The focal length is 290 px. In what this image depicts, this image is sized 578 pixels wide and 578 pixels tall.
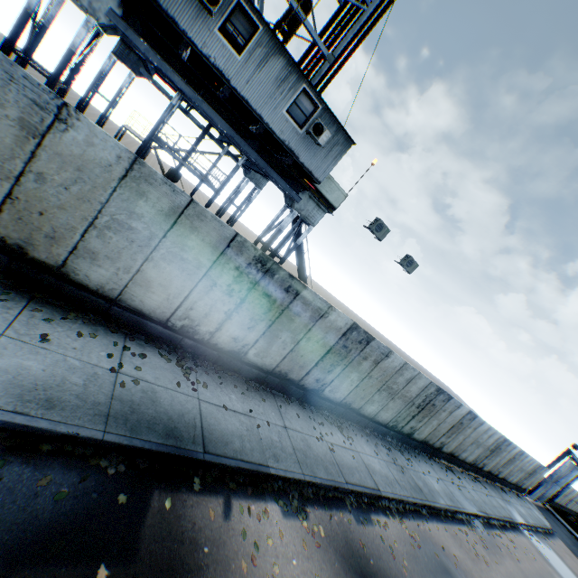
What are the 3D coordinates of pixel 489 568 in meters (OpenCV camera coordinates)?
(7.47, 10.40, 10.75)

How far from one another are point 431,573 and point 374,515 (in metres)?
2.03

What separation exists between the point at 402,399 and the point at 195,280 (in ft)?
34.4

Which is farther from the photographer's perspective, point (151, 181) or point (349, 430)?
point (349, 430)

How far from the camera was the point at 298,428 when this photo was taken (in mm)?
8766

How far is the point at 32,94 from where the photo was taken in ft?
15.1

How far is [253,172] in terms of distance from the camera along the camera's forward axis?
1981 cm

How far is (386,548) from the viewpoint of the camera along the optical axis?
748 centimetres

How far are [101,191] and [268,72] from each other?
243 inches

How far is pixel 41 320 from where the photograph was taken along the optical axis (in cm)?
544

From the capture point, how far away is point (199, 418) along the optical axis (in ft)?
20.5

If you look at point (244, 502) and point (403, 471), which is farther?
point (403, 471)

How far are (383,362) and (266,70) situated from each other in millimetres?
10403

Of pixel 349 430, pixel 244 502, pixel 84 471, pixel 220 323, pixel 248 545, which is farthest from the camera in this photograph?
pixel 349 430

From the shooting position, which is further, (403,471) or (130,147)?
(130,147)

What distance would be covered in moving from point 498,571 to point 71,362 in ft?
53.8

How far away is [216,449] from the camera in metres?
5.89

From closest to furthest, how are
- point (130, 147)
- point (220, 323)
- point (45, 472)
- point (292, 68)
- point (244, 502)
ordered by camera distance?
point (45, 472) < point (244, 502) < point (220, 323) < point (292, 68) < point (130, 147)

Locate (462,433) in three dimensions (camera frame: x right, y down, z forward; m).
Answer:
(9.96, 8.31, 16.56)

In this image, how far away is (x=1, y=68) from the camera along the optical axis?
4375 mm

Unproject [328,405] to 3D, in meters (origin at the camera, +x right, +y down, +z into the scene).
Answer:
(1.49, 4.45, 10.99)

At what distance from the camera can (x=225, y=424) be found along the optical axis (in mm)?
6676

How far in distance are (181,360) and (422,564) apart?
343 inches
